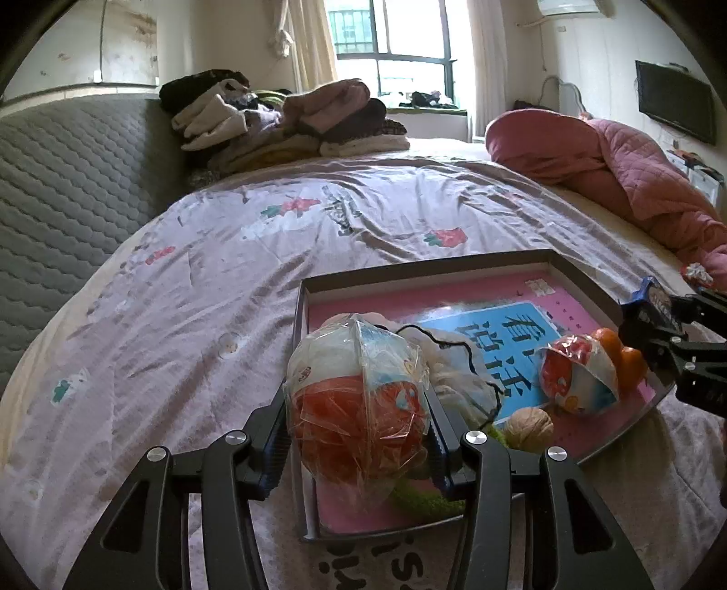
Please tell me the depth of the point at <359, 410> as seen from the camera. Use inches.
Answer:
2.9
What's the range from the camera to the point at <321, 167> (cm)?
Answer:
71.6
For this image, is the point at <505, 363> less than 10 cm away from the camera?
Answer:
No
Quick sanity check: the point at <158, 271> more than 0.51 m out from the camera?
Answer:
No
